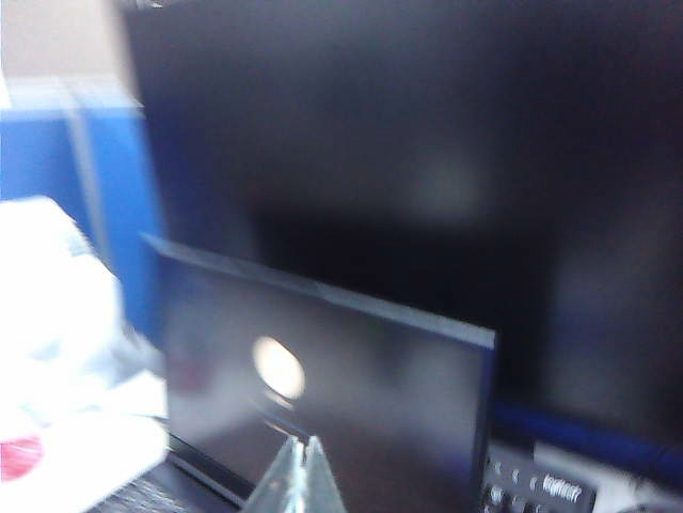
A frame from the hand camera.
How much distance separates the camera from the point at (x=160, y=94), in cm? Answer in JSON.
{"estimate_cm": 55.3}
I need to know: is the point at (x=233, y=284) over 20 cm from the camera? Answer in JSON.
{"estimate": true}
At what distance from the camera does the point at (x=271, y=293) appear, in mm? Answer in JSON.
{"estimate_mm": 400}
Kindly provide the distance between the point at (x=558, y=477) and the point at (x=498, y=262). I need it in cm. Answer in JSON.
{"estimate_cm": 21.6}
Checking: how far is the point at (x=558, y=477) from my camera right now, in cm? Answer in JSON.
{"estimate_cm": 44.9}
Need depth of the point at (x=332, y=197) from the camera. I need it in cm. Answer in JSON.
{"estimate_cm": 47.2}
